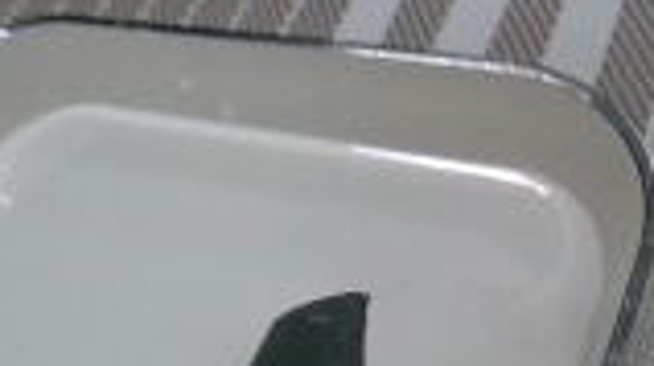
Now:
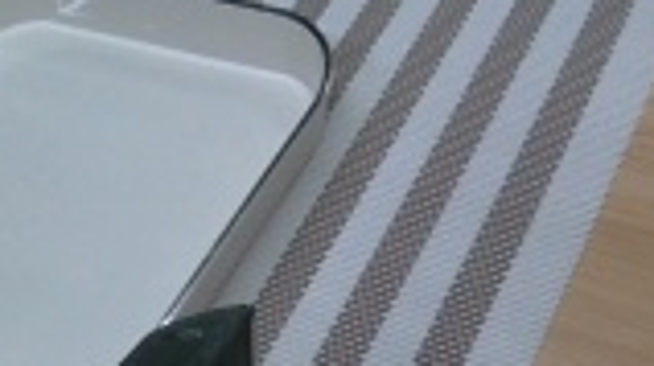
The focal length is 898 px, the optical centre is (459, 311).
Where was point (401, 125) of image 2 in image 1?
out of view
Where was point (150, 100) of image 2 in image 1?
[279, 230]
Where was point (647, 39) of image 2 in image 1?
out of view
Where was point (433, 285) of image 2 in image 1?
out of view
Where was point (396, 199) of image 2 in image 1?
out of view
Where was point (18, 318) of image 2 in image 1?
out of view
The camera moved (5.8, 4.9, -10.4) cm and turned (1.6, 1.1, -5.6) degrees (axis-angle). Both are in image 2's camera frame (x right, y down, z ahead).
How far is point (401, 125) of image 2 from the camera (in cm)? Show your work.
Match in image 1: out of view, so can't triangulate
Estimated depth: about 24.2 cm
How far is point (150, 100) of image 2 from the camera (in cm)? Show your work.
Match in image 1: (279, 230)
Lens distortion: small
With the camera's turn undone = (279, 230) rotated by (-1.6, -1.1, 5.6) degrees = (269, 237)
Parallax in y = 237 - 100 = 137 px
Pixels from centre = 237 - 311 = -74 px
Depth = (focal length * move down - pixels from centre * move ahead) / parallax = (898 * 4.9 - (-74) * (-10.4)) / 137 = (4400.2 - 769.6) / 137 = 3630.6 / 137 = 26.5 cm
